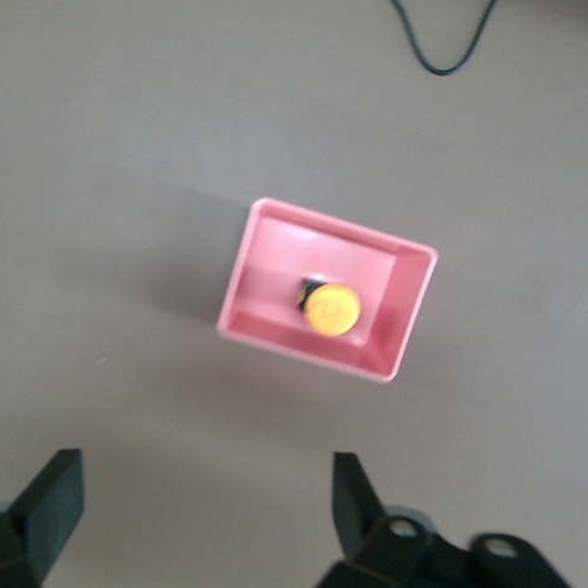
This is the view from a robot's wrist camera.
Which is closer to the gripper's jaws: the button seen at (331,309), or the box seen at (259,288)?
button

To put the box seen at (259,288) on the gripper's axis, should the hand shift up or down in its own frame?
up

